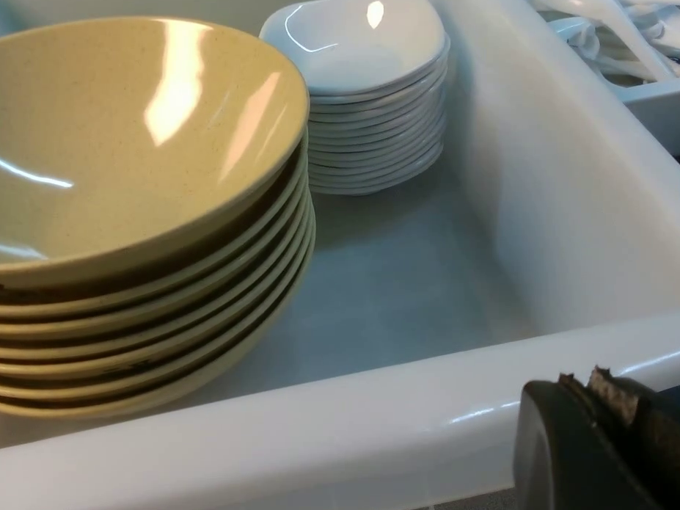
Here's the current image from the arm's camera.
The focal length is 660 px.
Depth-wise, pixel x=276, y=69 exceeds pixel x=196, y=415 by 12.5 cm.
Of pixel x=679, y=467 and pixel x=561, y=186, the shallower in depth is pixel x=679, y=467.
The camera is separated from pixel x=554, y=88 by 34.2 cm.
Between pixel x=196, y=415 and pixel x=554, y=88, the distance is 24.3 cm.
The distance separating pixel x=679, y=467 and pixel x=396, y=53 is roughly 38.6 cm.
Relative to the camera, pixel x=258, y=388 sits at a depth of 38.9 cm.
The estimated depth of pixel x=396, y=53 from the camera is 44.0 cm.
